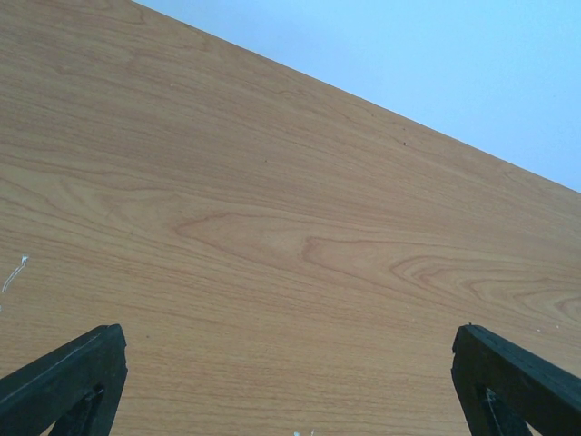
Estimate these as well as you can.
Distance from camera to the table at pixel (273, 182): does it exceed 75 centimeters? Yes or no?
no
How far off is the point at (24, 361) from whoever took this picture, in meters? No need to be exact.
0.20 meters.
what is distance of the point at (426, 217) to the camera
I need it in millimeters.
It's about 379 millimeters away.
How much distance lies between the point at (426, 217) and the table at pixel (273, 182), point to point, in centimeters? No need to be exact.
It comes to 18 centimeters.
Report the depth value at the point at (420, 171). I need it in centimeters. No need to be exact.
The camera is 41 centimeters from the point at (420, 171).
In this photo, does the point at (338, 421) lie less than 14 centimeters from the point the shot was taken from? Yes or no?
no
